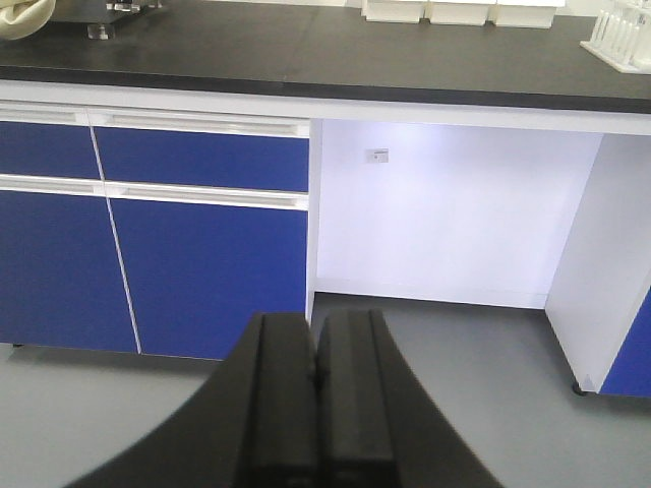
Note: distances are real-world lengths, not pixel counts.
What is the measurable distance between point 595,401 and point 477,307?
14.14 inches

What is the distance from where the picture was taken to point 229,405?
7.7 cm

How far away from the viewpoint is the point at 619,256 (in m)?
1.048

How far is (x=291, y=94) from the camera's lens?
0.817 metres

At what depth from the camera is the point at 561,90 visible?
814 millimetres

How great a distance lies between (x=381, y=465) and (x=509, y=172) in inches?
49.39

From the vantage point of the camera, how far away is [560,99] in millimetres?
785

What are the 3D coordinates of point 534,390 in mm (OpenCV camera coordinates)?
(508, 394, 1179)

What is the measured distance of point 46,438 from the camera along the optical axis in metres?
1.067

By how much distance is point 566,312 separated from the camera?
1.251 meters

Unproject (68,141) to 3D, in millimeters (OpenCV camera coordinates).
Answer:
(-451, -146, 918)

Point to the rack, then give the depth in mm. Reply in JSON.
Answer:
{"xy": [623, 33], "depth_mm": 949}

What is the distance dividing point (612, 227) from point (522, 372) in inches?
15.91

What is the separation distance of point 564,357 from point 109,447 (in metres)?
1.085

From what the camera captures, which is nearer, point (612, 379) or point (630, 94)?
point (630, 94)

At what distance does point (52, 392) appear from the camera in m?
1.164

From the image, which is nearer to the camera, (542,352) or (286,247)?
(286,247)

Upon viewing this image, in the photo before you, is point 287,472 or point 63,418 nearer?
point 287,472
